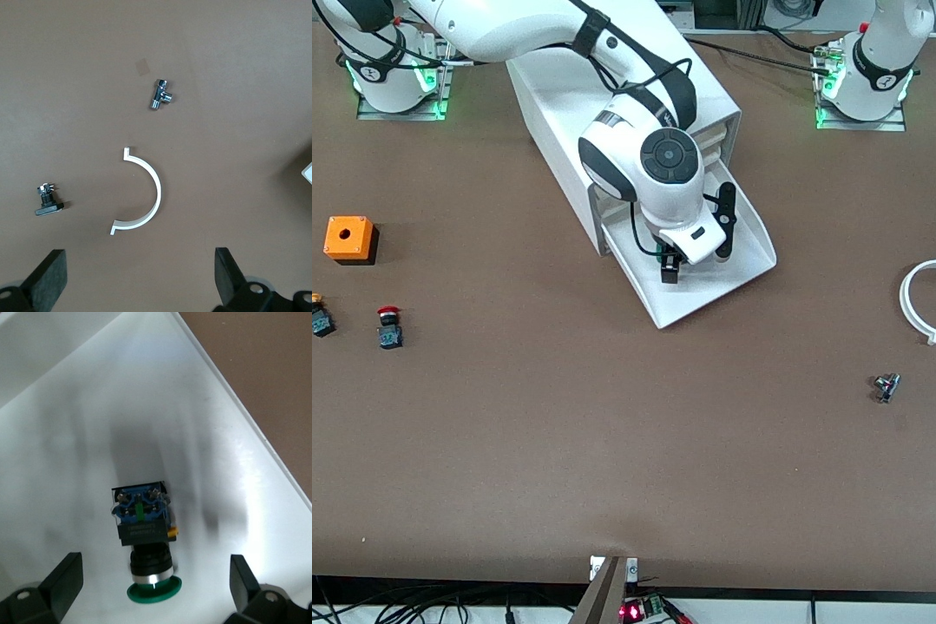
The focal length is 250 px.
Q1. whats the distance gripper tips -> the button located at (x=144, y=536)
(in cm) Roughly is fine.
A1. 2

